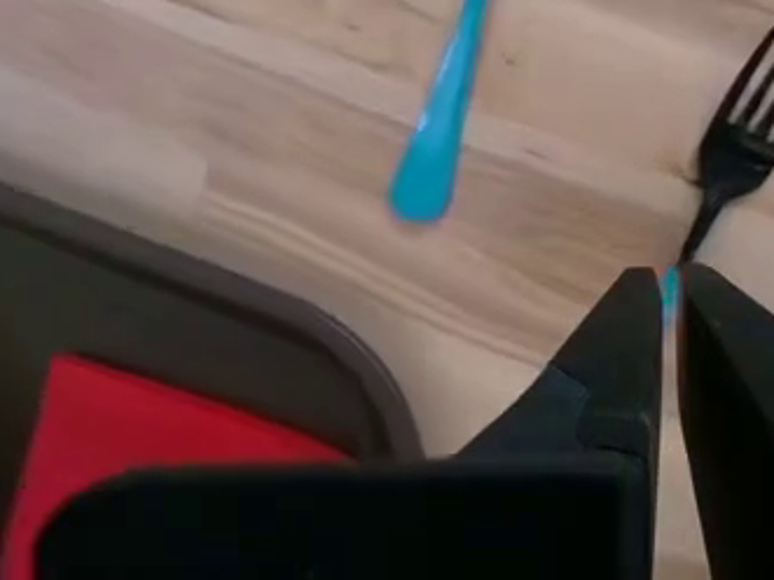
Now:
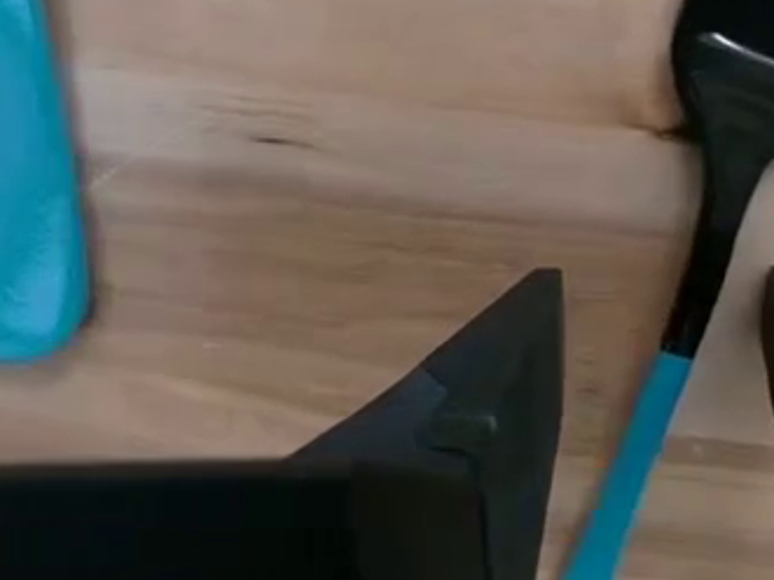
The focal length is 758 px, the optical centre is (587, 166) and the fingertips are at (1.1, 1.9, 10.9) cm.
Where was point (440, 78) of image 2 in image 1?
[606, 142]
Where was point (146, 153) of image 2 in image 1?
[485, 148]
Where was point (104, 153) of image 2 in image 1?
[468, 144]
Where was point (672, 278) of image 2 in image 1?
[680, 243]
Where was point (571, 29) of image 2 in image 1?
[661, 133]
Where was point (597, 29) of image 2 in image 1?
[671, 135]
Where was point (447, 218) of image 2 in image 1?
[596, 200]
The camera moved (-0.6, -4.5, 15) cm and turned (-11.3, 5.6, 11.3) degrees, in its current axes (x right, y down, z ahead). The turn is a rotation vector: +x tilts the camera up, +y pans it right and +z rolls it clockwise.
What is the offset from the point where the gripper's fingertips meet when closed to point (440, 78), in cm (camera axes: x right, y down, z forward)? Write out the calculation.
Same point in image 1: (606, 142)
Lens distortion: small
Without the rotation = (606, 142) rotated by (11.3, -5.6, -11.3) degrees = (511, -6)
Disparity in y = -6 - 78 = -84 px
Pixels from centre = -6 - 166 = -172 px
Depth = (focal length * move down - pixels from centre * move ahead) / disparity = (758 * (-4.5) - (-172) * 15) / (-84) = (-3411 - (-2580)) / (-84) = -831 / (-84) = 9.9 cm
Right of the camera = (x - centre x) * depth / focal length = (440 - 587) * 9.9 / 758 = -1.9 cm
Down from the camera = (y - centre y) * depth / focal length = (78 - 166) * 9.9 / 758 = -1.1 cm
Offset = (right, down, depth) - fingertips = (-1.9, -1.1, 9.9) - (1.1, 1.9, 10.9) = (-3.0, -3.0, -1.0) cm
If I closed now, would that point be between the fingertips? no
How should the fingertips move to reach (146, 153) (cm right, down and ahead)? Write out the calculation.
Same point in image 1: (485, 148)
Lens distortion: small
Without the rotation = (485, 148) rotated by (11.3, -5.6, -11.3) degrees = (389, 24)
Disparity in x = 389 - 146 = 243 px
Pixels from centre = 389 - 587 = -198 px
Depth = (focal length * move right - pixels from centre * move ahead) / disparity = (758 * (-0.6) - (-198) * 15) / 243 = (-454.8 - (-2970)) / 243 = 2515.2 / 243 = 10.4 cm
Right of the camera = (x - centre x) * depth / focal length = (146 - 587) * 10.4 / 758 = -6.1 cm
Down from the camera = (y - centre y) * depth / focal length = (153 - 166) * 10.4 / 758 = -0.2 cm
Offset = (right, down, depth) - fingertips = (-6.1, -0.2, 10.4) - (1.1, 1.9, 10.9) = (-7.2, -2.1, -0.5) cm
If I closed now, would that point be between the fingertips? no
